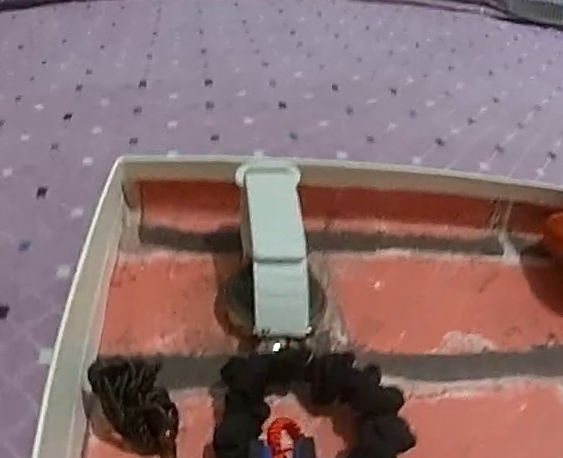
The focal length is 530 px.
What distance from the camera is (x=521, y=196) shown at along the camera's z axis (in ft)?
0.92

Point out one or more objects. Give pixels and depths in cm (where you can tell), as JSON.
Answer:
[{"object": "black scrunchie", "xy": [364, 405], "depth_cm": 16.7}, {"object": "red cord charm", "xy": [282, 439]}, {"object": "tray", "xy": [71, 353], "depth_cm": 16.0}]

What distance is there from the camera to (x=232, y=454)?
154 mm

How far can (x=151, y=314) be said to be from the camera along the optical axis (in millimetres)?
213

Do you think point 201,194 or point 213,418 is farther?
point 201,194

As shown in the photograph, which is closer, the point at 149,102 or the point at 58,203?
the point at 58,203

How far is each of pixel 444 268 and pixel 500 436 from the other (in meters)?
0.10

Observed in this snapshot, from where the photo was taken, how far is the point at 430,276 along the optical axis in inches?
9.88

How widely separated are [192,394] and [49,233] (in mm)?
127

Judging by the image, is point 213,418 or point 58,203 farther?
point 58,203

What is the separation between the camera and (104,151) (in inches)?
12.79

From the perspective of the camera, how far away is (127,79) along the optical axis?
436 mm

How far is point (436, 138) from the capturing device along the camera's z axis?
38.2 cm

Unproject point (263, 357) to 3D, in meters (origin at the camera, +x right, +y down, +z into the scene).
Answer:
(-0.006, 0.044, 0.178)

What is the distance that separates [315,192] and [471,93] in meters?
0.30

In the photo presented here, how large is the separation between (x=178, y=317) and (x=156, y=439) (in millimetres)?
63

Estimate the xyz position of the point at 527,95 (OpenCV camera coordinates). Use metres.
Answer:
(0.262, -0.151, 0.518)

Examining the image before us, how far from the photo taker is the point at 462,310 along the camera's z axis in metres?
0.23
